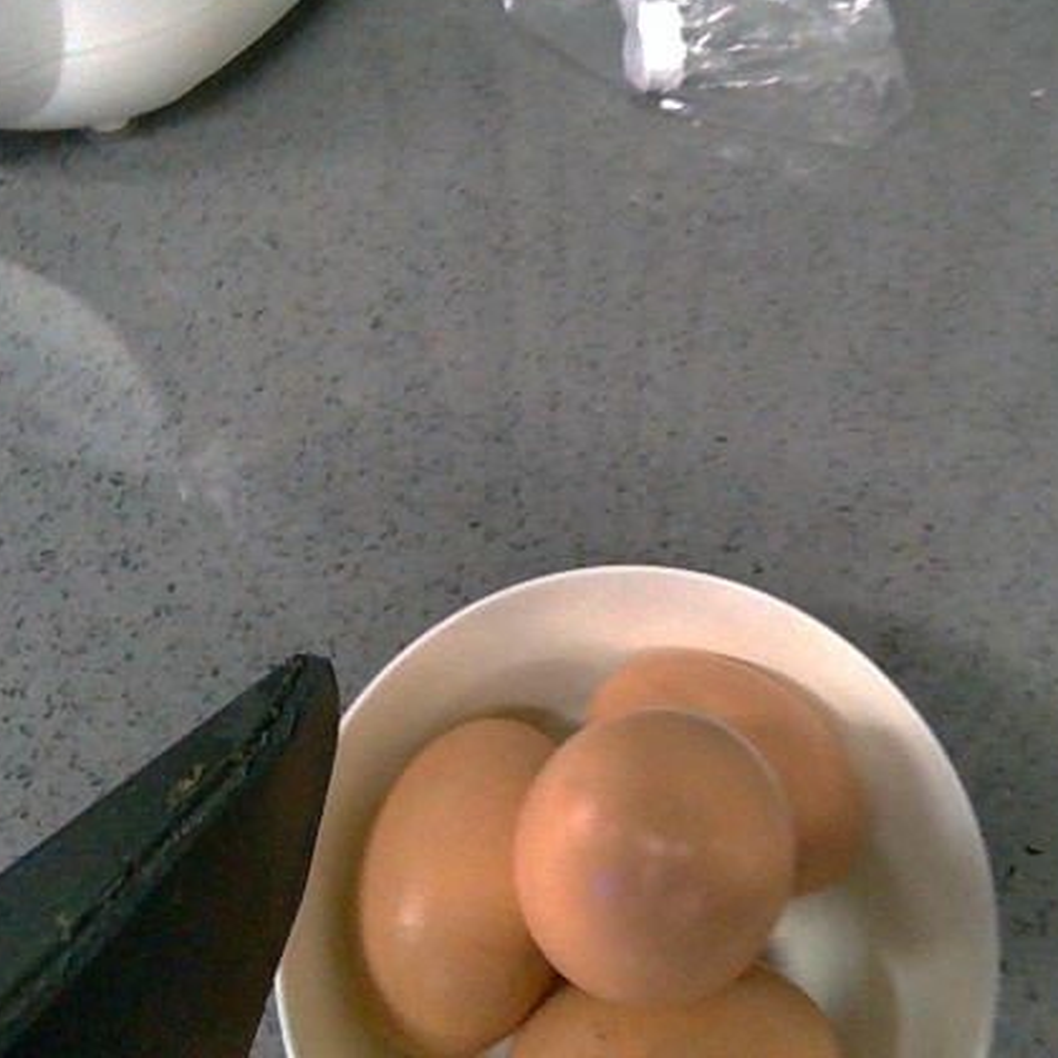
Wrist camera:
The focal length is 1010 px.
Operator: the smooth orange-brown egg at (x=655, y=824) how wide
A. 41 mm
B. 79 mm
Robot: A.
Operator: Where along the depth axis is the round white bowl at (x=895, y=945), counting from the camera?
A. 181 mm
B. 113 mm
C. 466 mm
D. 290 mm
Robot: A.
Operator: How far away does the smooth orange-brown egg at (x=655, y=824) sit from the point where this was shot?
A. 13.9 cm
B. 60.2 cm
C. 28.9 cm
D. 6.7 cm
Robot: A.
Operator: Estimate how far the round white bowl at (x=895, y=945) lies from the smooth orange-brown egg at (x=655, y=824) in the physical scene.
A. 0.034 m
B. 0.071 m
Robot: B.
